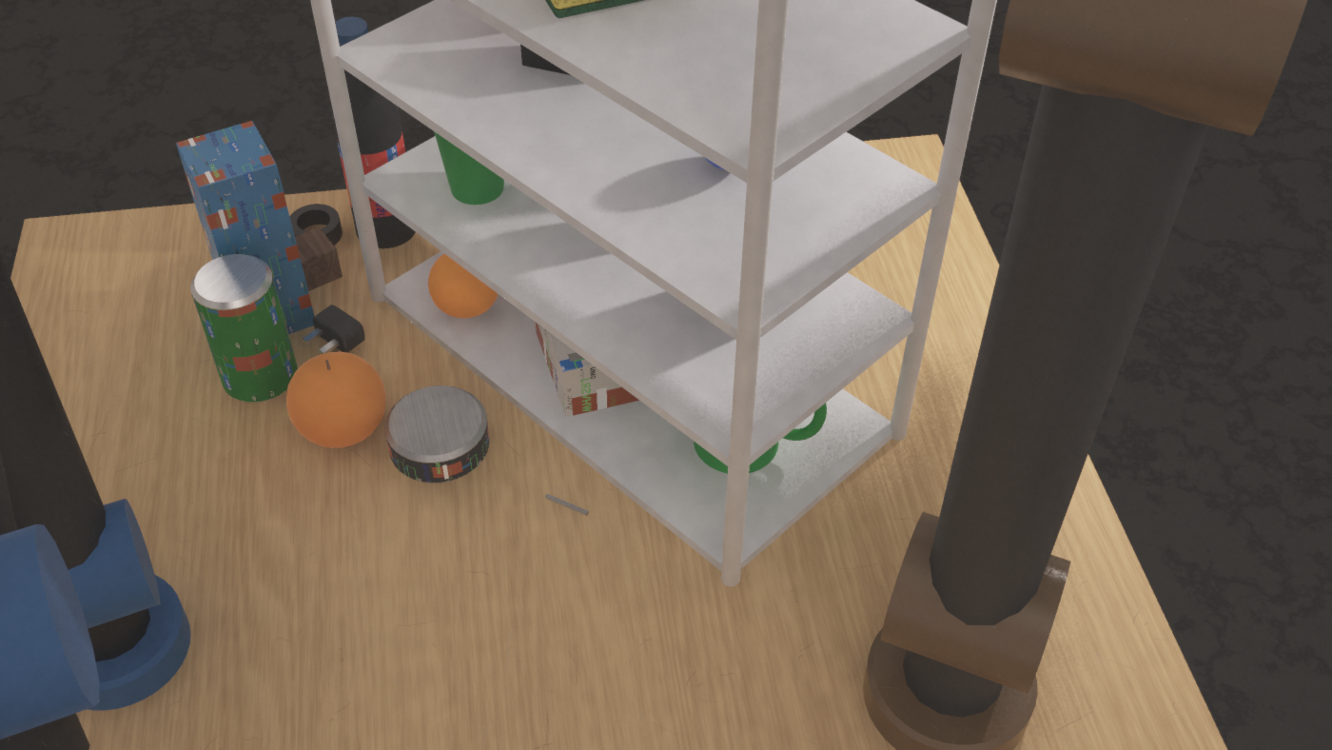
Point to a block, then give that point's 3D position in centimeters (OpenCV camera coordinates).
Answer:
(318,258), at (-32.3, -10.8, 129.1)

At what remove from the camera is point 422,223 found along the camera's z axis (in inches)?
45.91

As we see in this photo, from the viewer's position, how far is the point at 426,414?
116.1 cm

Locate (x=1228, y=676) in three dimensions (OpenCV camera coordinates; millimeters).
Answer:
(836, 447, 2064)

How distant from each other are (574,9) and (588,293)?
267 millimetres

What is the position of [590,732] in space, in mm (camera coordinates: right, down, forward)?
(-55, 258, 1003)

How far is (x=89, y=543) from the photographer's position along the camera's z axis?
935 mm

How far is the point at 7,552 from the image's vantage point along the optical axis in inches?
21.69

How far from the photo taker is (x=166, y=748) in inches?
39.02

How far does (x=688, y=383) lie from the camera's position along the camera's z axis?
1045mm

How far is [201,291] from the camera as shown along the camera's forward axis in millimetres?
1134

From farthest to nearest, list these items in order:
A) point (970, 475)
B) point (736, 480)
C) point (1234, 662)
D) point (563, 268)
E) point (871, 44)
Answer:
point (1234, 662) > point (563, 268) > point (736, 480) > point (871, 44) > point (970, 475)

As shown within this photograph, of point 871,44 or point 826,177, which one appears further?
point 826,177

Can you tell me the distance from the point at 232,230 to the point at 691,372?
1.366 feet

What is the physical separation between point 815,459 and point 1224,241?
186.5 cm

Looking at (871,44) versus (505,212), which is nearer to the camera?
(871,44)

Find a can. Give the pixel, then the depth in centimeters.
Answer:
[244,326], 114.4 centimeters

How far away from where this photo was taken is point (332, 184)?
281.9cm

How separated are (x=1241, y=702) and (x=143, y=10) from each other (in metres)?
2.73
